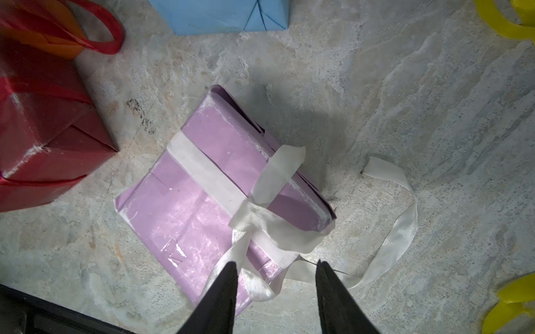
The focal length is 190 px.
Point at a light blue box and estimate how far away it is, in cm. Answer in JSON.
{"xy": [192, 16], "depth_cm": 20.4}
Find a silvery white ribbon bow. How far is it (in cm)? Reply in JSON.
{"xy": [283, 241], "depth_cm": 13.0}
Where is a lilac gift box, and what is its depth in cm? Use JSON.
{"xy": [179, 221], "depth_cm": 15.7}
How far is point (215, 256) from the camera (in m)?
0.154
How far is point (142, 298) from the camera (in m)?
0.253
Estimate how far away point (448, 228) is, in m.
0.203
